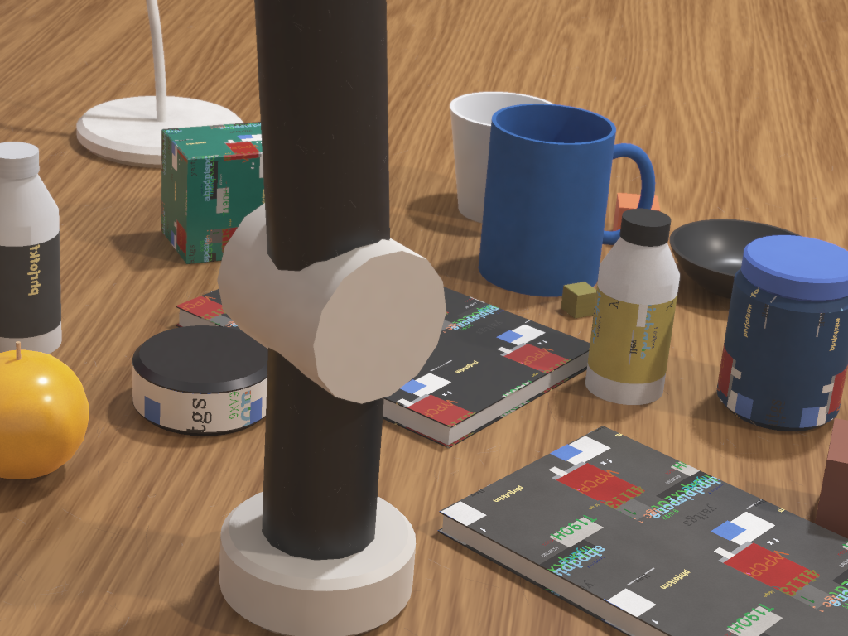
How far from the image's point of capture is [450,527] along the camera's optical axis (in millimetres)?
934

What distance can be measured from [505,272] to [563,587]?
38.5 cm

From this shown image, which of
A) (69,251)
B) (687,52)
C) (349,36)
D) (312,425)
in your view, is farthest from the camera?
(687,52)

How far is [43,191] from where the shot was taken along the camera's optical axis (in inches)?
41.89

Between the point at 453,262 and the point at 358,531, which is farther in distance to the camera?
the point at 453,262

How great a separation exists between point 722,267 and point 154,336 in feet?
1.500

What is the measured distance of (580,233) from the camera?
47.93 inches

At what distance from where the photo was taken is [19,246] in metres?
1.055

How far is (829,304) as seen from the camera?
1035mm

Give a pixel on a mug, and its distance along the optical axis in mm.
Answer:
[551, 197], 1199 mm

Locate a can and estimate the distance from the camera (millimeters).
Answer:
(200, 380), 1004 millimeters

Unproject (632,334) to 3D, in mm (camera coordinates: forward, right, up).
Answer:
(1069, 128, -10)

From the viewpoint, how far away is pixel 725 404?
1084 millimetres

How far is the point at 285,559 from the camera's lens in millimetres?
842

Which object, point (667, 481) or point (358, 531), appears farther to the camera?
point (667, 481)

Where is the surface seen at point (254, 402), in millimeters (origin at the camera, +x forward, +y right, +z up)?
(1019, -99, -49)

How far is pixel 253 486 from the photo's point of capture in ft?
3.178

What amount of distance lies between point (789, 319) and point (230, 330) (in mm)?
338

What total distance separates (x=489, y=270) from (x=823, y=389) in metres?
0.283
